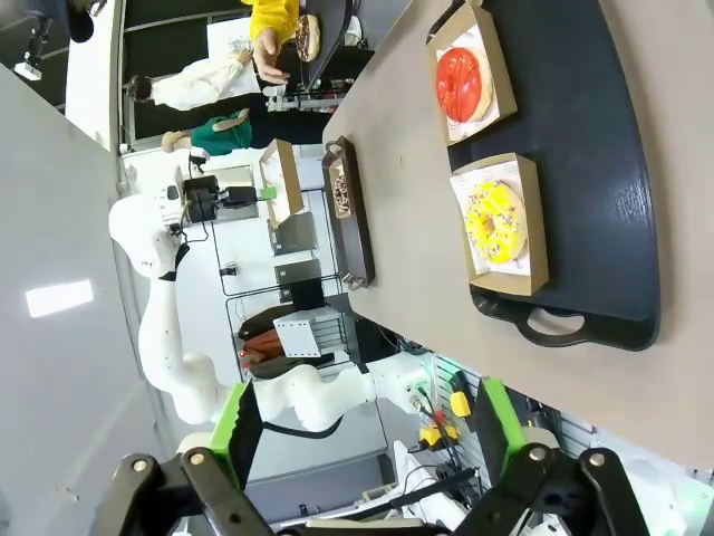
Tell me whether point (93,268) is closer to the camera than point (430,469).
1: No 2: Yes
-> 1
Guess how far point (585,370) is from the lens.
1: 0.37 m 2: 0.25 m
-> 1
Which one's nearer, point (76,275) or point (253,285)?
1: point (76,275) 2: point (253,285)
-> 1
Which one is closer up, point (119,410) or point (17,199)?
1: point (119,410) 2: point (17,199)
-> 2
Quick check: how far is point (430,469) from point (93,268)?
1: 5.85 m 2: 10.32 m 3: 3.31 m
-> 3
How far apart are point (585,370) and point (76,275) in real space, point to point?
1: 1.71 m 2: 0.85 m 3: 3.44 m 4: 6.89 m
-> 3
